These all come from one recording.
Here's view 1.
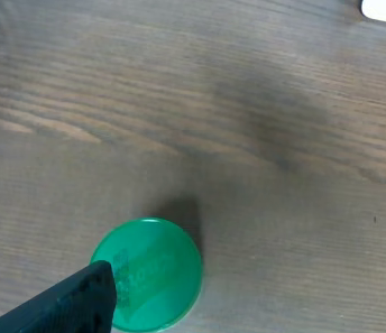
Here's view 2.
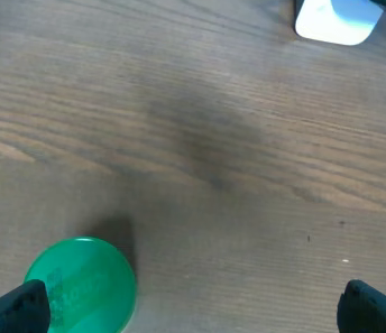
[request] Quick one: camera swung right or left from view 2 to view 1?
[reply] Left
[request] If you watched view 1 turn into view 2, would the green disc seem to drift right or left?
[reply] Left
